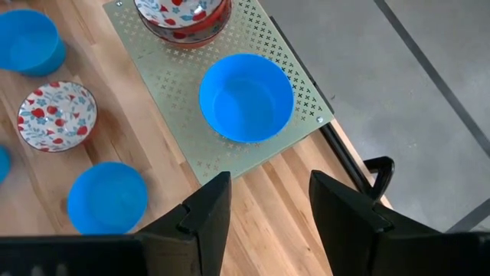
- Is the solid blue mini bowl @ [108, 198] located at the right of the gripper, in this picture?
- no
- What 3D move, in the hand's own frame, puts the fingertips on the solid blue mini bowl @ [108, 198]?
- left 254 mm; down 190 mm; forward 265 mm
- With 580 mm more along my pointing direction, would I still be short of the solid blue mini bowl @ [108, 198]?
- no
